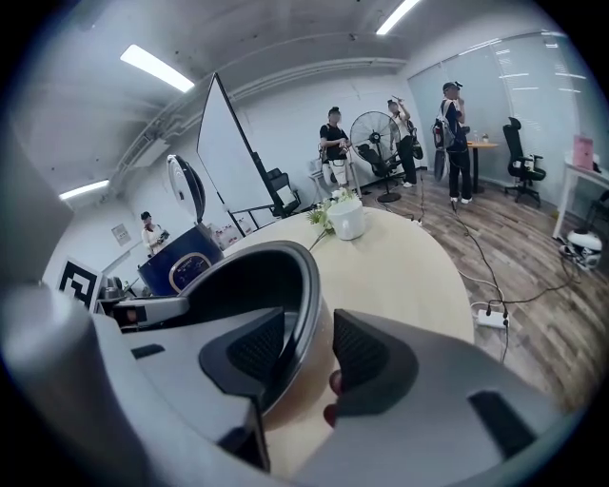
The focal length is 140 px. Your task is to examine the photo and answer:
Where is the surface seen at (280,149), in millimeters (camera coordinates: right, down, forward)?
(-626, -1831, 2608)

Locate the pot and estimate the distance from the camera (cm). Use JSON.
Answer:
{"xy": [257, 276], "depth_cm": 16.1}

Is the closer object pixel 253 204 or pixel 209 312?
pixel 209 312

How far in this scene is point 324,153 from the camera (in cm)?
204.8

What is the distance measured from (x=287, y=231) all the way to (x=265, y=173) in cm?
37.8

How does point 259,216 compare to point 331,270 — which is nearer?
point 331,270

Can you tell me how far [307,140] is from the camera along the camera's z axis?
2589 mm

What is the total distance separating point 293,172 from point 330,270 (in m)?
2.94

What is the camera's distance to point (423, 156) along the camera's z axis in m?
2.82

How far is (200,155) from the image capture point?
4.054 ft

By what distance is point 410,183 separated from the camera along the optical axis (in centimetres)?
249.1

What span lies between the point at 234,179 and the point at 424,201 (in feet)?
7.98

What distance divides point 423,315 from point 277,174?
297.0 centimetres

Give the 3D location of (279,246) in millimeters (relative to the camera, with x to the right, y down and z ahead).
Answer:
(-32, 7, 142)

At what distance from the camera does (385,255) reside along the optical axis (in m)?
0.29

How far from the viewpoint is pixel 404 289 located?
0.684ft

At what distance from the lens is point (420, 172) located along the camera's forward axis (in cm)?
289.9

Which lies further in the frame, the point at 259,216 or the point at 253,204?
the point at 259,216
